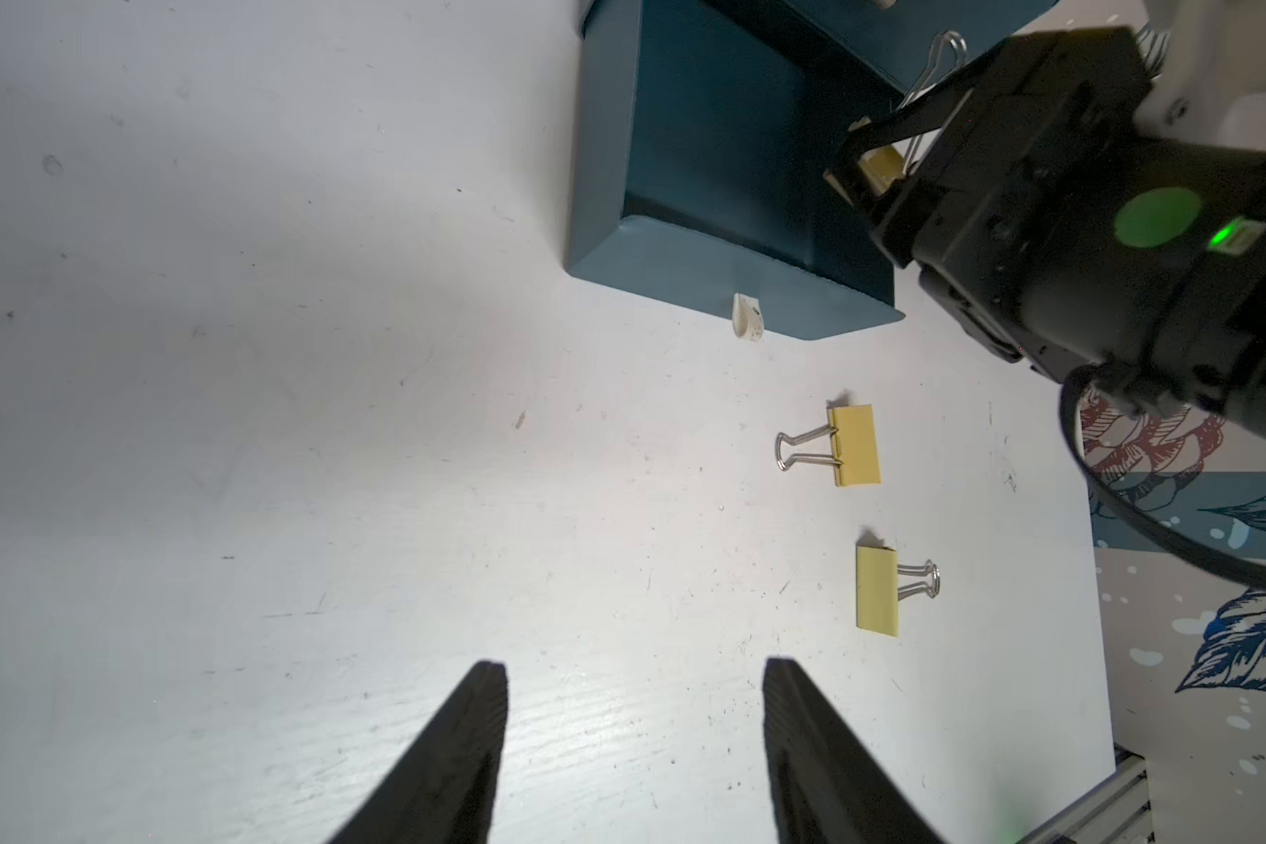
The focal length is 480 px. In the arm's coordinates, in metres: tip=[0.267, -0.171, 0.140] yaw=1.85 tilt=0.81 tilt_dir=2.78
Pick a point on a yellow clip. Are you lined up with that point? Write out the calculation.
Yellow clip: pixel (852, 459)
Where the gripper would land if lowered vertically: (474, 576)
Error right in the picture ≈ 0.245 m
Error up in the picture ≈ 0.052 m
Picture right, in the arm's axes = (cos(yaw), sin(yaw)) = (cos(1.85), sin(1.85)) = (-0.276, 0.961)
Picture up, in the arm's axes = (-sin(yaw), cos(yaw)) = (-0.961, -0.276)
Move = error right × picture right + error up × picture up = 0.245 × (-0.276, 0.961) + 0.052 × (-0.961, -0.276) = (-0.118, 0.221) m
New position = tip + move = (0.267, -0.171) + (-0.118, 0.221) = (0.149, 0.050) m
Distance to move = √((-0.118)² + 0.221²) = 0.251 m
Lined up (within 0.02 m)? 0.251 ≥ 0.02, so no
